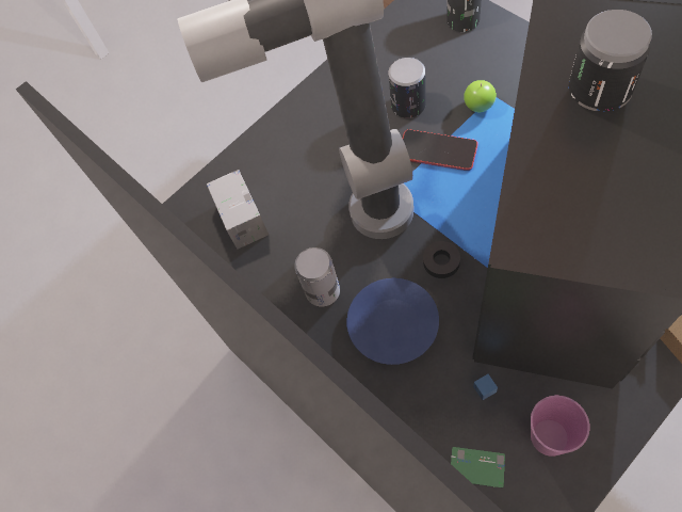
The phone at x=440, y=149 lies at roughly 1.38 m from the camera.
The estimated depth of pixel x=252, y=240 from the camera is 1.34 m.
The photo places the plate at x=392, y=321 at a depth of 1.23 m.
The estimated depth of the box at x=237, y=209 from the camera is 1.29 m.
